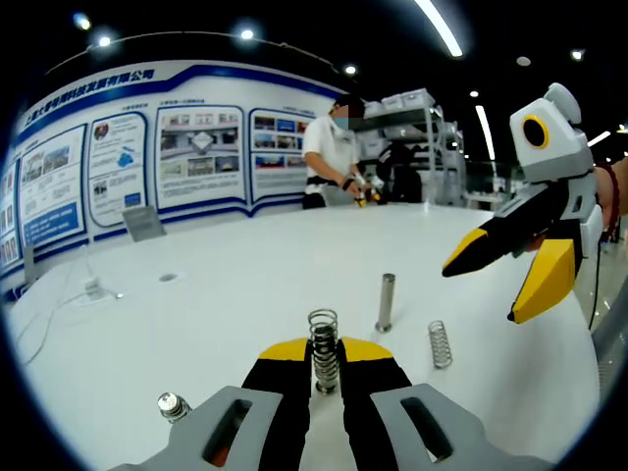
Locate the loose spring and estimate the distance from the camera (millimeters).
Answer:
(439, 343), 141 millimeters

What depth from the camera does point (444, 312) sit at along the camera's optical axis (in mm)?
194

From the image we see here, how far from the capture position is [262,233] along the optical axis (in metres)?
0.662

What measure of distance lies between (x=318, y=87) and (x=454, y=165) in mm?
2421

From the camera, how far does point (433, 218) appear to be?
0.808 metres

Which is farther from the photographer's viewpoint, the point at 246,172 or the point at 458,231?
the point at 246,172

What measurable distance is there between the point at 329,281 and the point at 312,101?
2888 mm

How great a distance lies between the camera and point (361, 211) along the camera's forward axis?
105.5 centimetres

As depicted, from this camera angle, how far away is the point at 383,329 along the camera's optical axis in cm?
18.3

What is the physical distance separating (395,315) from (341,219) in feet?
2.167

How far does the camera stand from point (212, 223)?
1912mm

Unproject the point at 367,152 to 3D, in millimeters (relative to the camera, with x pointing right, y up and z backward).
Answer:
(616, 1160, -2518)

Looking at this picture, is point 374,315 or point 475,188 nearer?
point 374,315

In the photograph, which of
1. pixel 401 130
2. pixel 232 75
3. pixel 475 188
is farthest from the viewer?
pixel 475 188

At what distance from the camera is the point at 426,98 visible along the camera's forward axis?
66.00 inches

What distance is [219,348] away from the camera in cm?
16.0

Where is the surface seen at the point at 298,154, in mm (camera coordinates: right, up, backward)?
(-272, 1083, -2450)

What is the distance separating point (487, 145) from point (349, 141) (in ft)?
16.444
